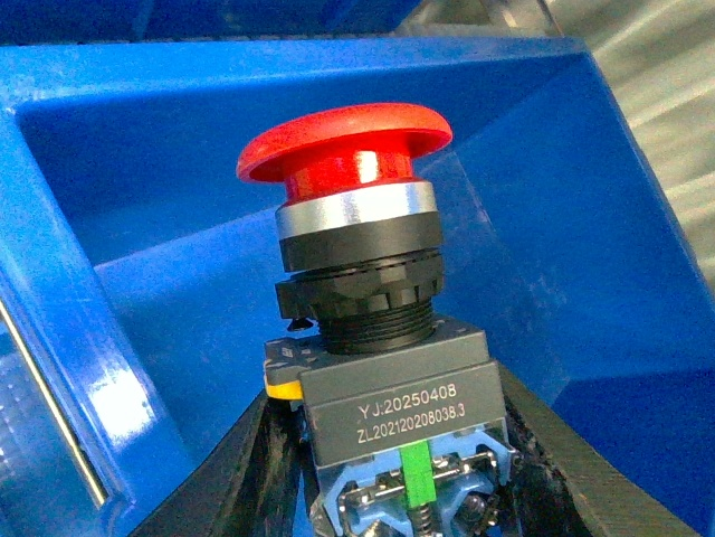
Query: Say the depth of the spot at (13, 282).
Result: Estimated at 107 mm.
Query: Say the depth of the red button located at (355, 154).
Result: Estimated at 77 mm.
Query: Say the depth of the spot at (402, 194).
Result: Estimated at 78 mm.
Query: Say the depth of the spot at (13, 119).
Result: Estimated at 117 mm.
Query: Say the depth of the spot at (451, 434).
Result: Estimated at 78 mm.
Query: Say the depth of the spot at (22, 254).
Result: Estimated at 109 mm.
